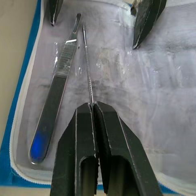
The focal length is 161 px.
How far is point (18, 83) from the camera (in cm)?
12.2
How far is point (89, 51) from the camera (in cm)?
13.5
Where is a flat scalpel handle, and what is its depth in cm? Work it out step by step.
Location: (54, 94)
Endpoints: (35, 163), (68, 40)
Size in the image = sqrt((68 - 35)^2 + (163 - 40)^2) = 127 px
True size: about 9.7 cm
Depth = focal length * true size / size in the image = 161 * 9.7 / 127 = 12.3 cm
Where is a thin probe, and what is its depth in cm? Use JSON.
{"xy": [87, 65], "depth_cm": 13.0}
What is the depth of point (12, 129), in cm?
10.4
